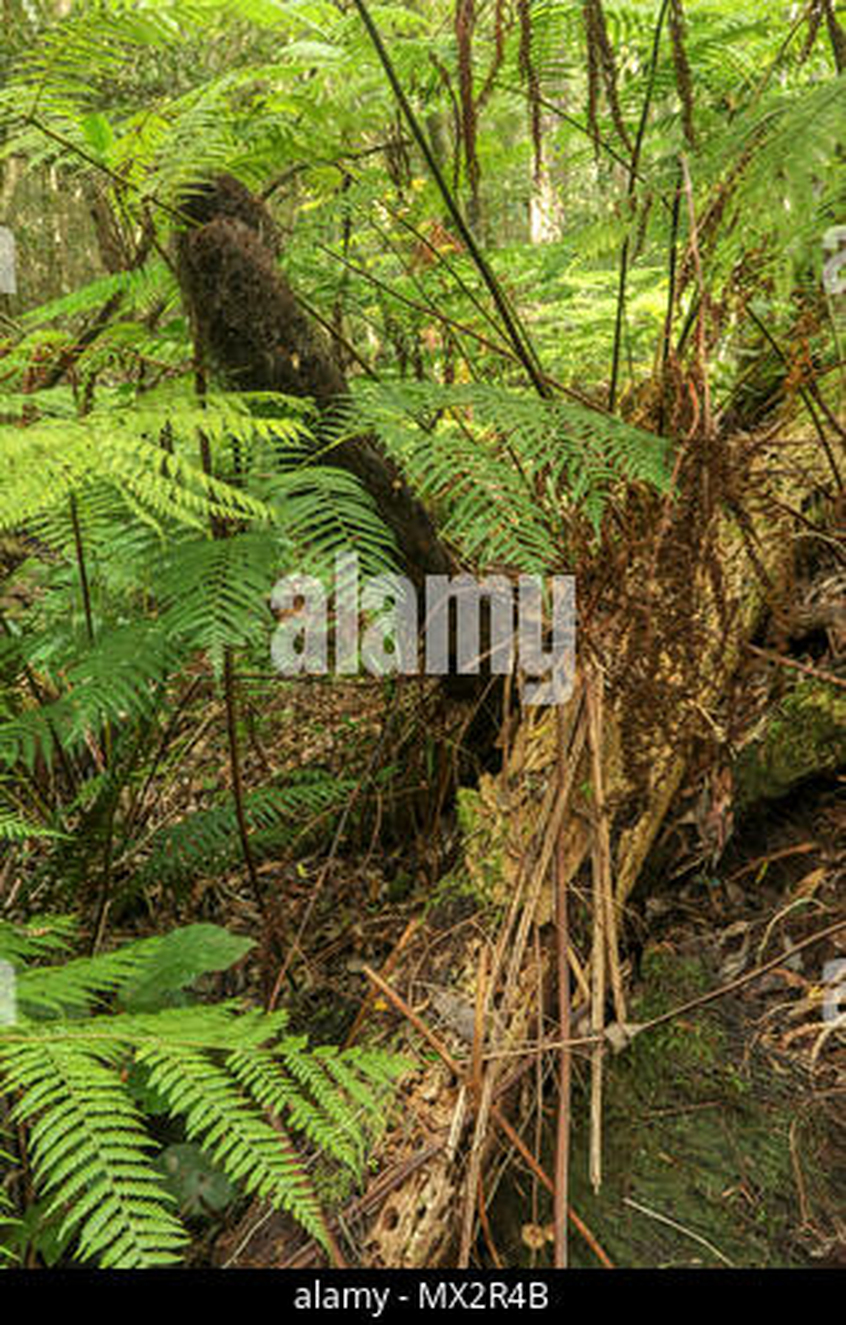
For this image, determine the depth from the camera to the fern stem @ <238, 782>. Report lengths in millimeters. About 1956 mm
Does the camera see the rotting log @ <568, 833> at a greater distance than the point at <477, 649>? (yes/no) No
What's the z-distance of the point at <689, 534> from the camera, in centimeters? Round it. About 179 cm
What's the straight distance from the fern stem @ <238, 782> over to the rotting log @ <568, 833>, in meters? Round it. About 0.61 m
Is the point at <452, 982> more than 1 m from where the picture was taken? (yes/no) Yes
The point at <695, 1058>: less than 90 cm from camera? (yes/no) No
